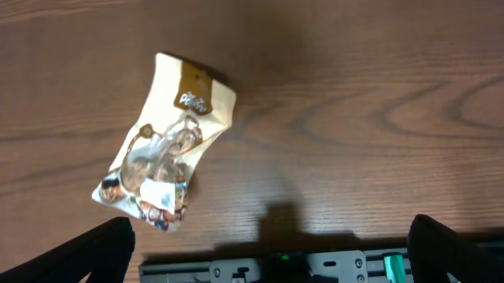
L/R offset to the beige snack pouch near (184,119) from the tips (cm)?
From here, 9.0 cm to the left.
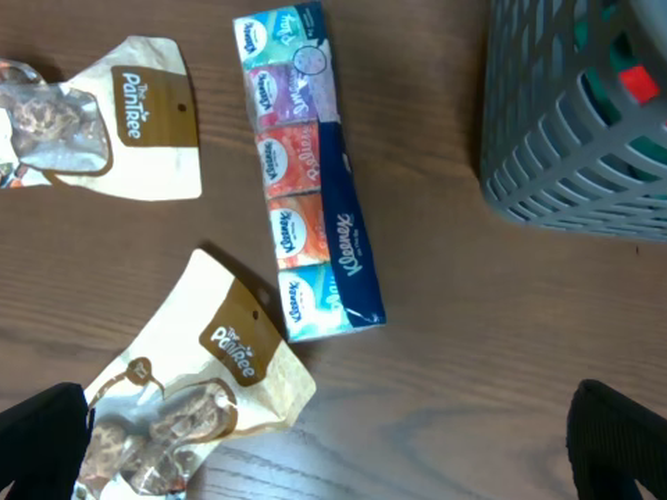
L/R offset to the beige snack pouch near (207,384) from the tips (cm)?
From here, 7.2 cm to the left.
